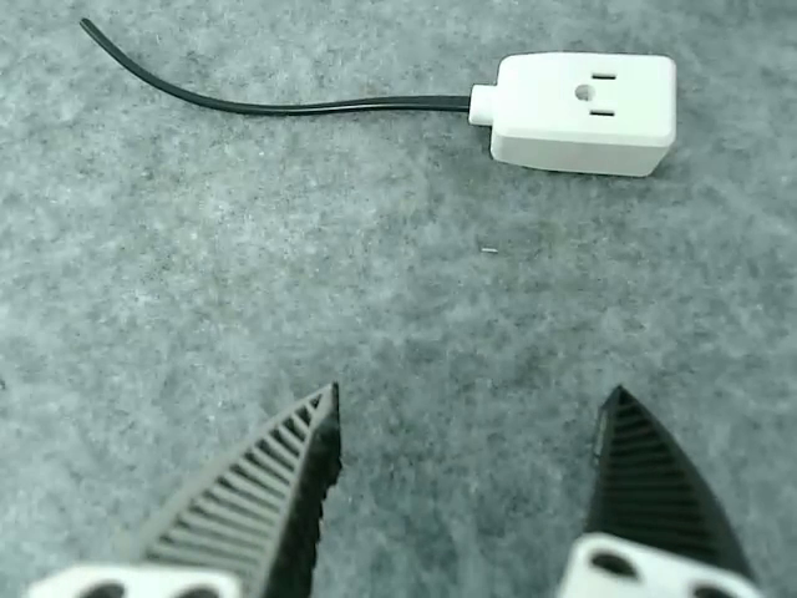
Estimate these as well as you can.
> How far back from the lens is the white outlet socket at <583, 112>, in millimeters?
Around 156 millimeters.
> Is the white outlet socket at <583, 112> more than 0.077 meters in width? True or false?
false
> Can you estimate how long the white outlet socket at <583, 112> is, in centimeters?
It's 5.6 centimeters long.
